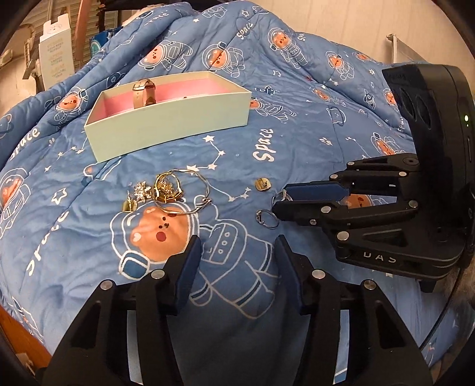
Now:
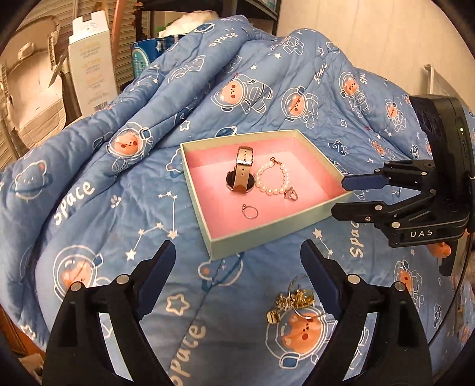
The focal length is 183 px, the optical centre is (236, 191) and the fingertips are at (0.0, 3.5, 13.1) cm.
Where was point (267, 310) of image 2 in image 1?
[126, 199]
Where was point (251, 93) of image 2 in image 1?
[169, 52]
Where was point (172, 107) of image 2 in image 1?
[104, 72]
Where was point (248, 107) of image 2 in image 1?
[169, 64]
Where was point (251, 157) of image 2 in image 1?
[147, 84]
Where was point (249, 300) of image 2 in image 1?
[112, 188]
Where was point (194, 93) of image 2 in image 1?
[123, 60]
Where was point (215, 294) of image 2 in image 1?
[89, 186]
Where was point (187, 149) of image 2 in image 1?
[106, 95]
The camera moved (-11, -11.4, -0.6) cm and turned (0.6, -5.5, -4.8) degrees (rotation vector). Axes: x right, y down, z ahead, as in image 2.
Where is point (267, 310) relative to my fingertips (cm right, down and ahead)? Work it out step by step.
Same point in image 1: (126, 199)
Lens distortion: too large to triangulate
Depth by eye ≈ 14.7 cm
Right of the camera ≈ 3.0 cm
Down from the camera ≈ 11.4 cm
From the fingertips = (right, down, depth) - fingertips = (3.0, 11.4, 14.7) - (0.0, 3.5, 13.1) = (3.0, 7.9, 1.6) cm
Between the fingers? no
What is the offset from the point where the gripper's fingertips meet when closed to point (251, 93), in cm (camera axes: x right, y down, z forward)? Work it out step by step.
Same point in image 1: (169, 52)
Lens distortion: too large to triangulate
Depth by eye ≈ 29.0 cm
Right of the camera ≈ 2.5 cm
Down from the camera ≈ -17.4 cm
From the fingertips = (right, down, depth) - fingertips = (2.5, -17.4, 29.0) - (0.0, 3.5, 13.1) = (2.5, -20.9, 15.9) cm
Between the fingers? no
